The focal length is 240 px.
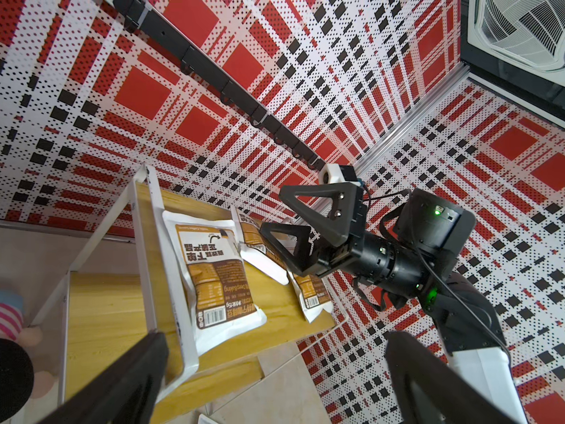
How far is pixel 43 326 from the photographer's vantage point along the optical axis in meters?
0.38

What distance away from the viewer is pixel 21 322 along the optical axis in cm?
32.7

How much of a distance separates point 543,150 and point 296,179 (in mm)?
640

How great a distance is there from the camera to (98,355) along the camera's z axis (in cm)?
27.7

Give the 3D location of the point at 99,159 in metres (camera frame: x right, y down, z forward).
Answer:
(-0.368, -0.099, 0.466)

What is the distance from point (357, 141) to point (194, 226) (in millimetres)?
677

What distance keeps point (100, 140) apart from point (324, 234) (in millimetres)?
460

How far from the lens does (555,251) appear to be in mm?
573

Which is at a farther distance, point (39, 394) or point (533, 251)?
point (533, 251)

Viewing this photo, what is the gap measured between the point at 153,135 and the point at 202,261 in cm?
37.3

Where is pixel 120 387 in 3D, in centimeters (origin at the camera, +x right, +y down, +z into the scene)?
(-4.9, 5.0, 7.1)

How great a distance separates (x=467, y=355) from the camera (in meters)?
0.28

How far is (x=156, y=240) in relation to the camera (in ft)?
0.73

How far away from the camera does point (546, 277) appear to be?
1.881 ft

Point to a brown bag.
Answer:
[215,283]

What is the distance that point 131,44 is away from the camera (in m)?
0.35

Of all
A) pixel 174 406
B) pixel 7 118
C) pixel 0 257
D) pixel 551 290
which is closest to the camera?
pixel 174 406

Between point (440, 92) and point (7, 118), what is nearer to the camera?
point (7, 118)
